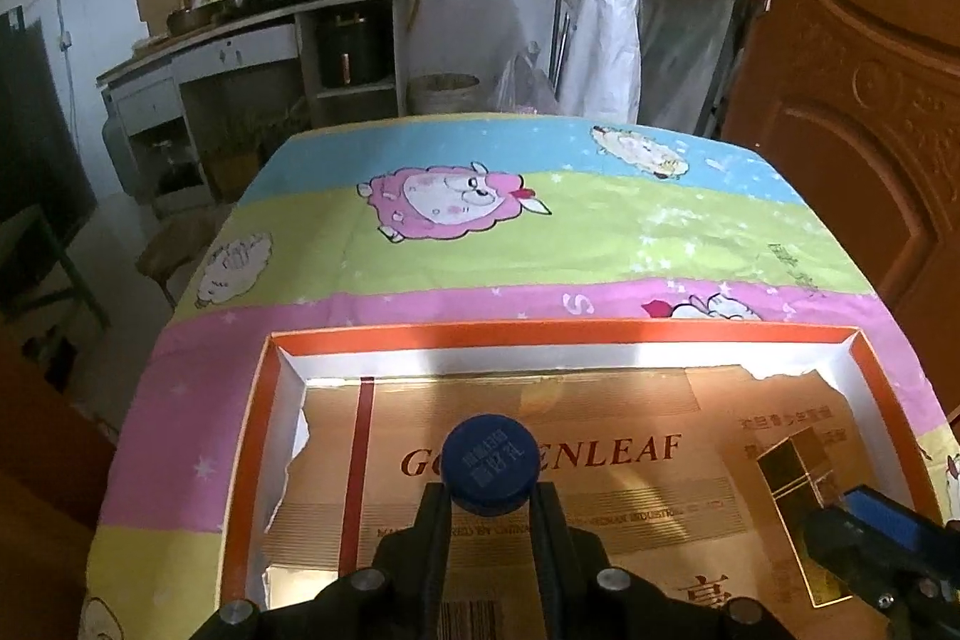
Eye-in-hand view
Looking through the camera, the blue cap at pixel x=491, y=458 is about 12.2 cm away.
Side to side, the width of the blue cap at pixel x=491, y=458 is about 2.8 cm.
